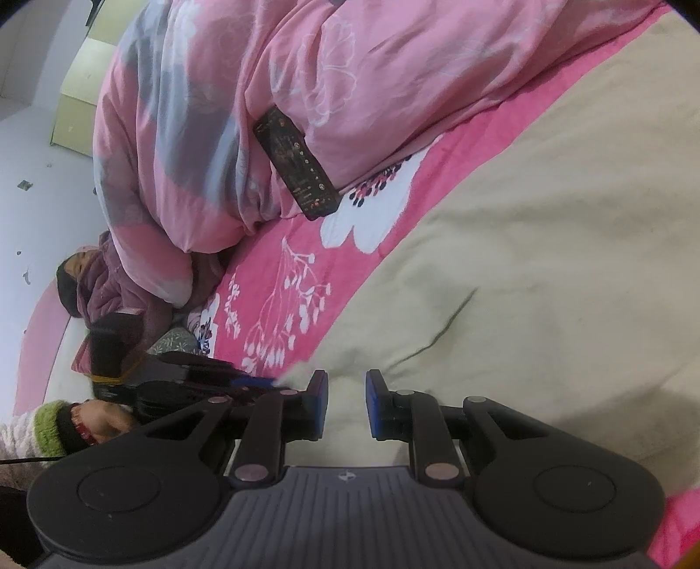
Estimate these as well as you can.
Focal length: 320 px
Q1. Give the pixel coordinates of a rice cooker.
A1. I'd need a view that shows the rice cooker, and this one doesn't.

Q2. At which pixel can you see the bunched pink-and-grey quilt, and how far away, in cm?
A2. column 271, row 101, 36.2 cm

Q3. Could you work out the distance between the spot at pixel column 383, row 560 and the spot at pixel column 115, row 393 in cm?
A3. 29.2 cm

Q4. How far from the camera would you say the spot at pixel column 496, row 360 is in cm?
A4. 16.3 cm

